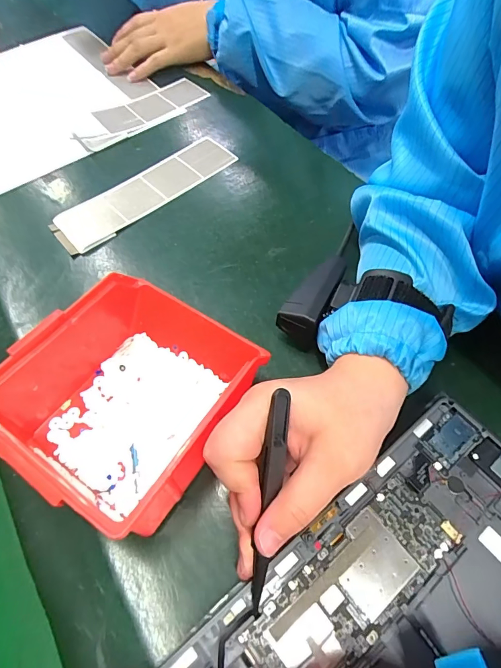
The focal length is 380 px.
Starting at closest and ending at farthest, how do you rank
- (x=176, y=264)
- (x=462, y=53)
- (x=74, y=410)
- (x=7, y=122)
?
1. (x=462, y=53)
2. (x=74, y=410)
3. (x=176, y=264)
4. (x=7, y=122)

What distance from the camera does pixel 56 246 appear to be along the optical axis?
1.160ft

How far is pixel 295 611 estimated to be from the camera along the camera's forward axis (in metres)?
0.196

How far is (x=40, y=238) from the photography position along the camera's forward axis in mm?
358

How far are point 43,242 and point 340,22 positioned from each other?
0.403 m

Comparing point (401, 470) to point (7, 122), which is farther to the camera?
point (7, 122)

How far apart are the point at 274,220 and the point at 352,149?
1.055 ft

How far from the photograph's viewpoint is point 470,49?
20.4 centimetres

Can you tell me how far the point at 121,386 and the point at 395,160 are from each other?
0.254m

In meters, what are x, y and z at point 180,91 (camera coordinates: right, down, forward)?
(-0.086, -0.302, 0.473)

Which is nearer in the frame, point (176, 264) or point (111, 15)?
point (176, 264)

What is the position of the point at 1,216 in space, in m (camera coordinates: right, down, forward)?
(-0.243, -0.114, 0.372)

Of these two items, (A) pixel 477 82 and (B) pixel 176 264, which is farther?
(B) pixel 176 264

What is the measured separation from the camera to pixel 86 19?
70.9 cm

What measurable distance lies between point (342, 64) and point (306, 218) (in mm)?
211

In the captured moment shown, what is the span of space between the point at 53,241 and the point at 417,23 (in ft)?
1.358

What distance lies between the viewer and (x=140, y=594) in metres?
0.214

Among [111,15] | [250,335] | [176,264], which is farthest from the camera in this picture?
[111,15]

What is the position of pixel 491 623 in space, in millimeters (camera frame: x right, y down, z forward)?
(123, 148, 195)

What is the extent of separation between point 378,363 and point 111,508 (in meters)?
0.183

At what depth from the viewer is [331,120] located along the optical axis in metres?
0.507

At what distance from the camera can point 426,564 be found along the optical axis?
208mm

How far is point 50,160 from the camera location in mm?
594
